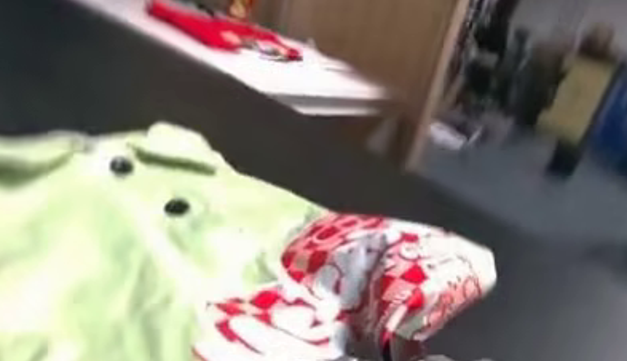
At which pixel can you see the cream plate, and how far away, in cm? no cream plate visible
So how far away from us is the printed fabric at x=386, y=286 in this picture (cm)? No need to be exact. 24 centimetres
